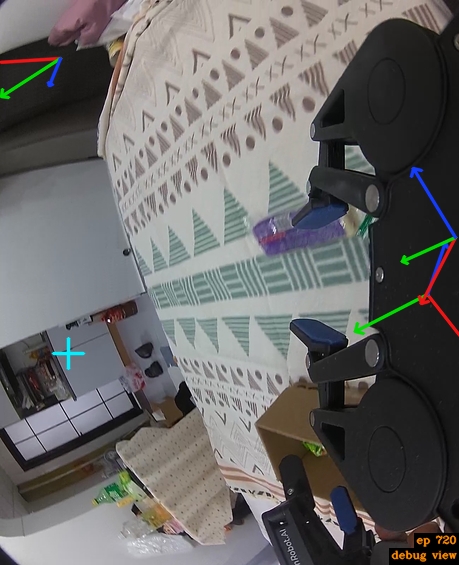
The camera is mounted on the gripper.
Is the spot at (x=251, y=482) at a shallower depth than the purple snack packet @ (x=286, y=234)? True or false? False.
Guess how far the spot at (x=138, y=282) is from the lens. 1.614 meters.
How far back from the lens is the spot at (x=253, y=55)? 0.232 meters.
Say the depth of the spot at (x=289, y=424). 0.260 meters.
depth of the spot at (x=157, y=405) 1.916 meters.
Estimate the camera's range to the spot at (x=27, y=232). 1.123 meters.
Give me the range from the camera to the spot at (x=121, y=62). 0.360 meters.
